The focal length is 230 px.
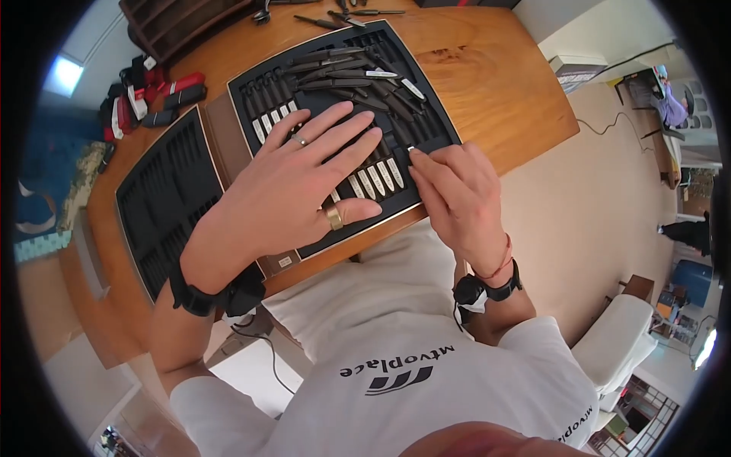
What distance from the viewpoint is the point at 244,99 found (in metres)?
0.214

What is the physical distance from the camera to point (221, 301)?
0.184m

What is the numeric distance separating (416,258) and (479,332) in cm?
20.3

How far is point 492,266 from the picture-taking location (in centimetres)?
23.6

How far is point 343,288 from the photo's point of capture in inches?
17.19

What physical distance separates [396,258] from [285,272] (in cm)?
24.2

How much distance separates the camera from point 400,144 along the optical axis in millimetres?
245

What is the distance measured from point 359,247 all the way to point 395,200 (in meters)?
0.066

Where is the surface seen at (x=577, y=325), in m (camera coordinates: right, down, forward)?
(1.550, 0.743, 1.145)

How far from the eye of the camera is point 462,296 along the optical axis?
0.280 m

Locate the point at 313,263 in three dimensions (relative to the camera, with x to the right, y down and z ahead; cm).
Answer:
(-6.9, 4.1, 25.9)

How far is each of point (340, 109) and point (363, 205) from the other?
0.333 feet

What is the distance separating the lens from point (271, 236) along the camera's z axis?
172mm

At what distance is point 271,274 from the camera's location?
255mm

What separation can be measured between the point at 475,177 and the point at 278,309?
18.29 inches

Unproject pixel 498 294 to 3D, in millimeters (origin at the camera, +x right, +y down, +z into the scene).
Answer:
(171, 92, 279)

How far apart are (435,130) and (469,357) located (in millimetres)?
276

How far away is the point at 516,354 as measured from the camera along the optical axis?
8.48 inches
